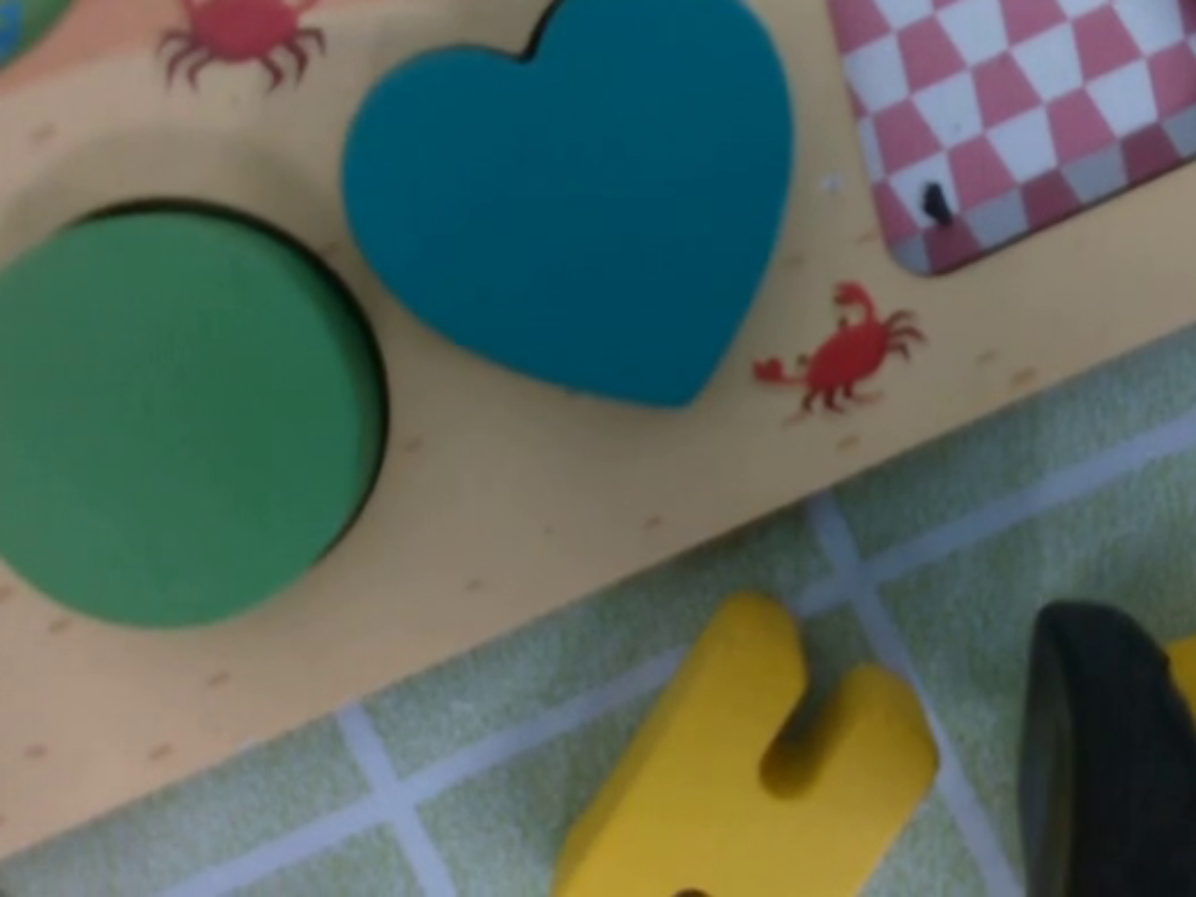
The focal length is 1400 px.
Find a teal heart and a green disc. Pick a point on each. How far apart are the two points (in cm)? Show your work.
Teal heart: pixel (578, 185), depth ≈ 10.8 cm
Green disc: pixel (164, 417), depth ≈ 11.0 cm
Difference in the image plane ≈ 3.7 cm
Depth difference = 11.0 − 10.8 = 0.2 cm
Straight-line distance = √(difference in the image plane² + depth difference²) = √(3.7² + 0.2²) = 3.7 cm
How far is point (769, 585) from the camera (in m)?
0.13
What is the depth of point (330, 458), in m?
0.11
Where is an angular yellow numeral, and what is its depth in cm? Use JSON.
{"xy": [748, 771], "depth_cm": 11.6}
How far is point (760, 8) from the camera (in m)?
0.11
